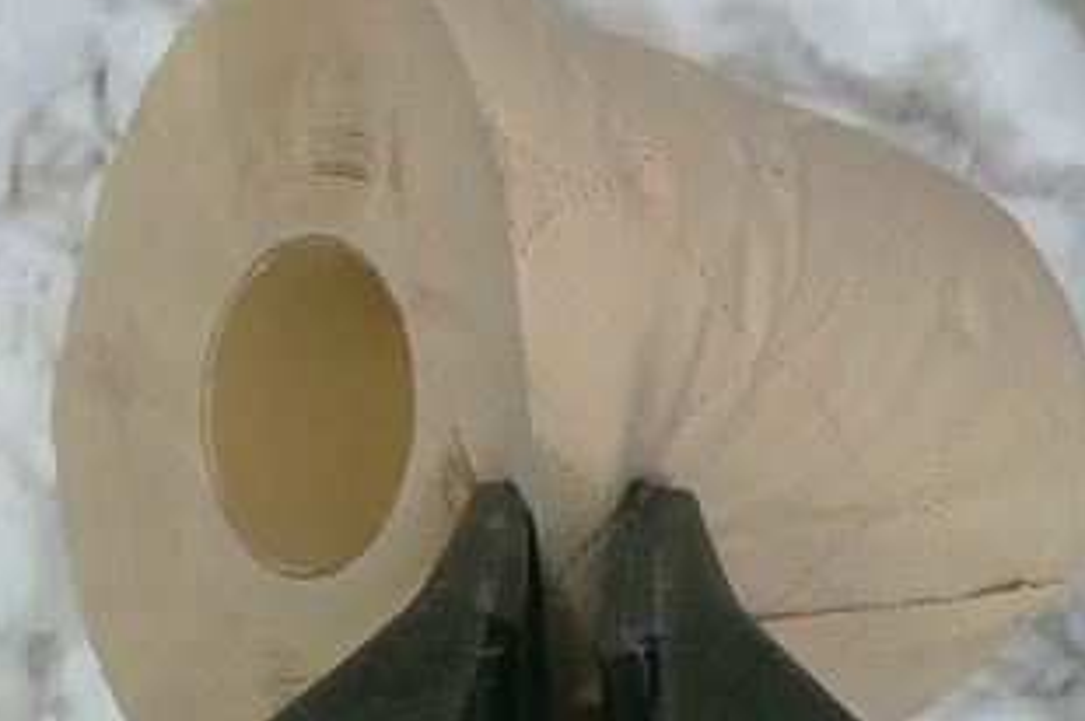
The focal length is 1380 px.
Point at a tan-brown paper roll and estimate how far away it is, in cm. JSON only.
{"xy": [439, 236], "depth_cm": 14.8}
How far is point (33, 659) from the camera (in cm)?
36.4
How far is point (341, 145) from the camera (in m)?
0.164
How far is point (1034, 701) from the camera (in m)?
0.395
